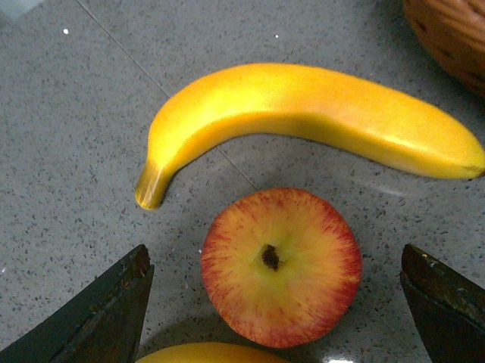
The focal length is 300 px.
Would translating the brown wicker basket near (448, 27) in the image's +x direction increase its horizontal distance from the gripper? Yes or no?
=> Yes
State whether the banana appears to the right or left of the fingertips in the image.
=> Right
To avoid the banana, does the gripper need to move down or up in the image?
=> Down
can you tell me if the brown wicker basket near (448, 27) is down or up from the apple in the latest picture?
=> Up
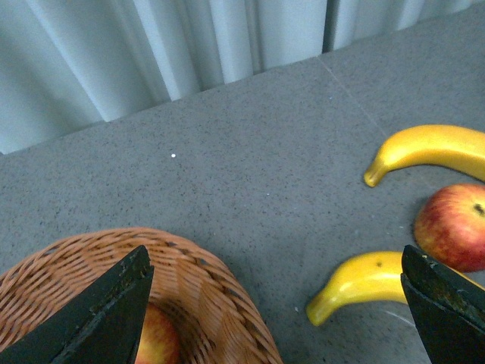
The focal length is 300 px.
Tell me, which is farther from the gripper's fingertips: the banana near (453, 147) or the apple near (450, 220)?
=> The banana
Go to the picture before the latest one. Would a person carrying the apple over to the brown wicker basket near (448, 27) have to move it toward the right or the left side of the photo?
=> Right
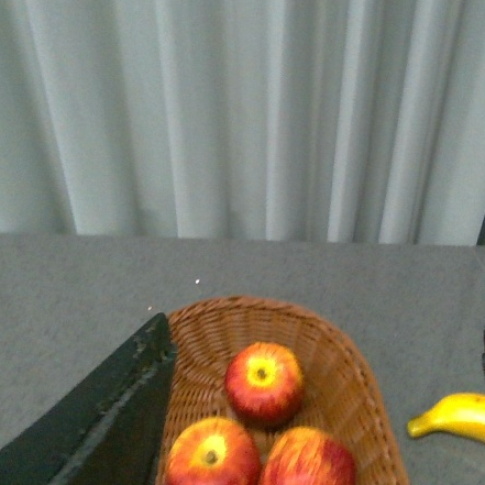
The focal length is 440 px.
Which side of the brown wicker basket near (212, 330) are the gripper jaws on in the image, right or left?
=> Right
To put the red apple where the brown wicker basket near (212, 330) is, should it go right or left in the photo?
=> Left
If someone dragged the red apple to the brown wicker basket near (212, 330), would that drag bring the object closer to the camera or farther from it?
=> Farther
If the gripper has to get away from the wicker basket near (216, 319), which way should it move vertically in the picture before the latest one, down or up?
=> Up
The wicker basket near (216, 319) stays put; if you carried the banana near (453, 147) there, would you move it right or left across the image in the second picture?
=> Left
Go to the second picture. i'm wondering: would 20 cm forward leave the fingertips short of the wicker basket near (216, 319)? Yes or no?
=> No
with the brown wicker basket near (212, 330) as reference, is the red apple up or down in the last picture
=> Down
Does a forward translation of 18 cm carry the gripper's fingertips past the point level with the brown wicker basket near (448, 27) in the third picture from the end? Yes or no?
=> Yes
